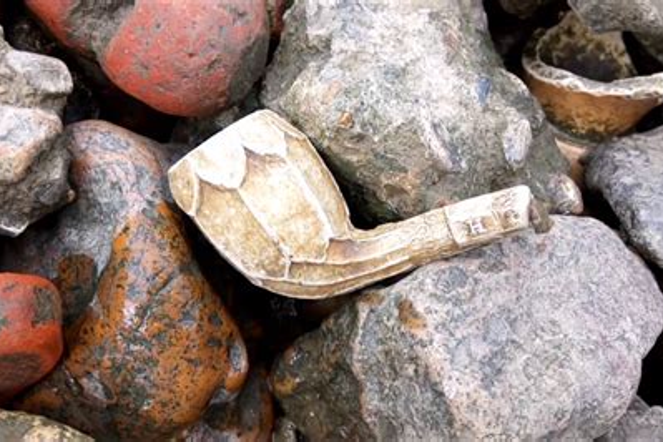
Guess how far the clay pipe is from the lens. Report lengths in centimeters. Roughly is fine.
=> 29 centimeters
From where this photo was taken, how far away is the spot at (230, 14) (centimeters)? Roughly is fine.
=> 29 centimeters
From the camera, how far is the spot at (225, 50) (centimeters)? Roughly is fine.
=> 29 centimeters
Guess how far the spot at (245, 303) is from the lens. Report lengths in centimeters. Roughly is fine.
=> 32 centimeters
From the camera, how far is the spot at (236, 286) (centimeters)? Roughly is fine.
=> 32 centimeters
